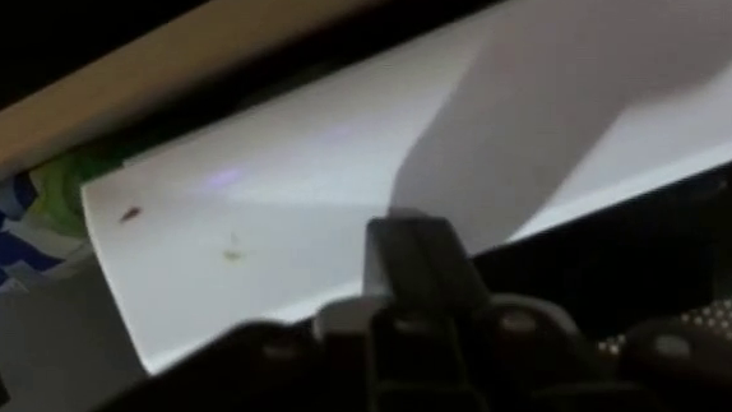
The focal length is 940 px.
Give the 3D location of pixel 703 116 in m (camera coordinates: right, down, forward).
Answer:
(0.064, -0.017, 0.191)

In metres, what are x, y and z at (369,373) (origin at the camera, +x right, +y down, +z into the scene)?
(0.000, 0.021, 0.118)

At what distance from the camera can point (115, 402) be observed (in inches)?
4.22

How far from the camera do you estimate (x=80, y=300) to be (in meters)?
0.505

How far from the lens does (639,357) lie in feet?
0.418

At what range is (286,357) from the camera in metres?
0.117

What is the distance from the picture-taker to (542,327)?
5.21 inches

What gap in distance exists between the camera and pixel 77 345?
49.3 centimetres

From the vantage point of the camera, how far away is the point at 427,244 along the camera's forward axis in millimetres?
159

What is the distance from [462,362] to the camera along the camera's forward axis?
0.123 meters

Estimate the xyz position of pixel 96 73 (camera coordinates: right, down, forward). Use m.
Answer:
(-0.089, -0.044, 0.298)

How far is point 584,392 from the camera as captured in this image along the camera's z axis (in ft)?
0.356
